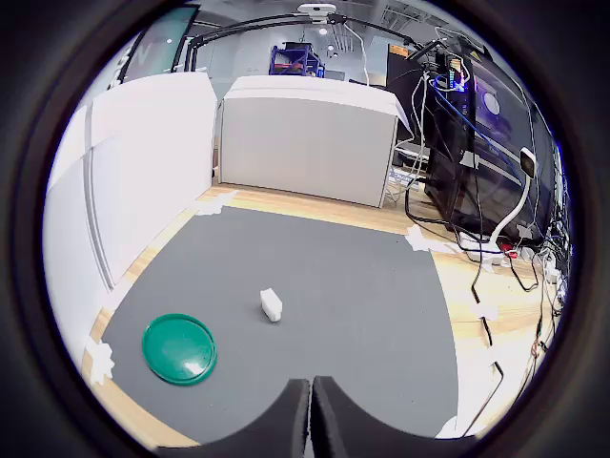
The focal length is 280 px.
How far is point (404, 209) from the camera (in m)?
0.524
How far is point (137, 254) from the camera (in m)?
0.309
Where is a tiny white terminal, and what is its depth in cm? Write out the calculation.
Position in the image: (272, 304)
Edges: (261, 290), (280, 319)
Apparent size = √((280 − 261)² + (319 − 290)²) = 35 px
Actual size ≈ 3.4 cm
Depth = focal length × actual size / apparent size = 280 × 3.4 / 35 = 27.2 cm
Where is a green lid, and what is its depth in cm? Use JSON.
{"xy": [179, 349], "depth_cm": 20.1}
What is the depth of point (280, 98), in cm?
43.3
